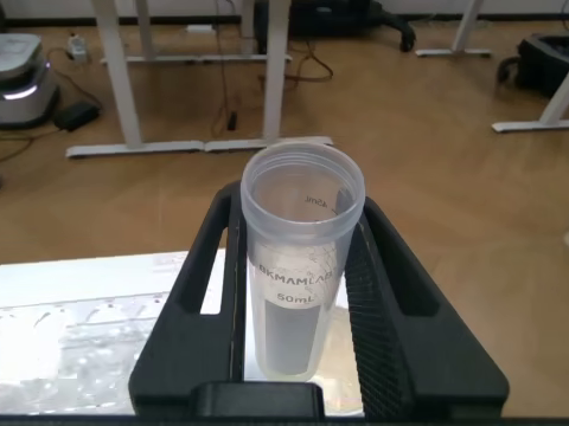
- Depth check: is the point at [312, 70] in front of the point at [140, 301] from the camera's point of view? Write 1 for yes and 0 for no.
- 0
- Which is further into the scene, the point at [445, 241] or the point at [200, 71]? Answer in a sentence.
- The point at [200, 71] sits farther back.
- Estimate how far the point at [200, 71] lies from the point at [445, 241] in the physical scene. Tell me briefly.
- 1.68 metres
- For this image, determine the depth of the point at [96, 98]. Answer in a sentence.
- That's 1.98 metres.
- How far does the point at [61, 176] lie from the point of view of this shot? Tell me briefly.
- 1.53 metres, roughly.
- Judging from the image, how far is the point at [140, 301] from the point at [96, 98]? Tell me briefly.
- roughly 2.02 metres
